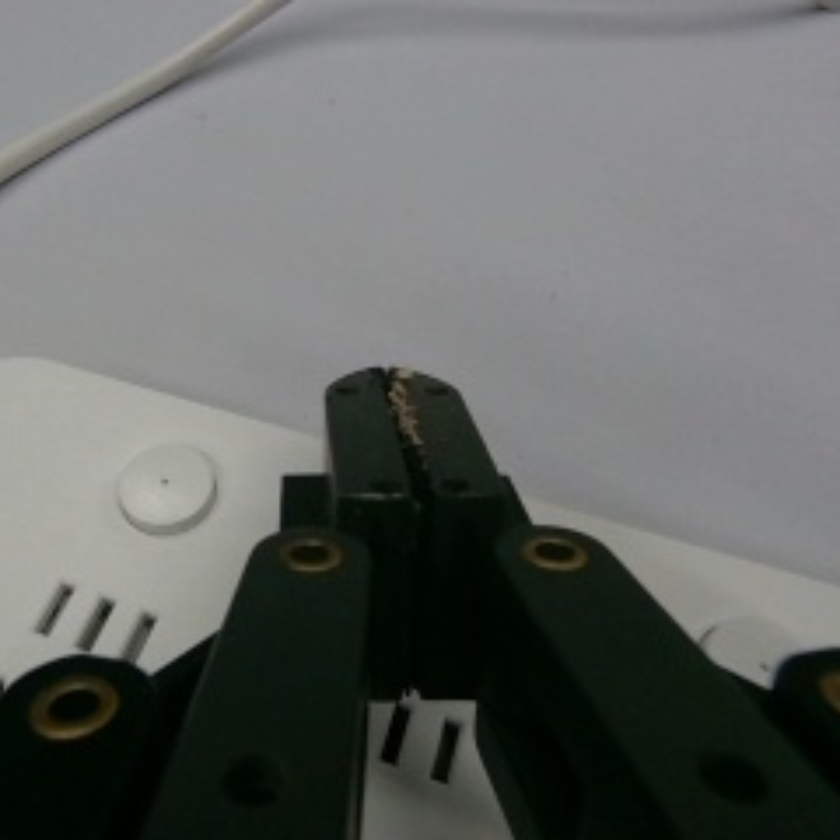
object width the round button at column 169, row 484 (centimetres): 1.4
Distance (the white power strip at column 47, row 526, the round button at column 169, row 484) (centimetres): 1.9
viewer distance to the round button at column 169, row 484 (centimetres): 11.4
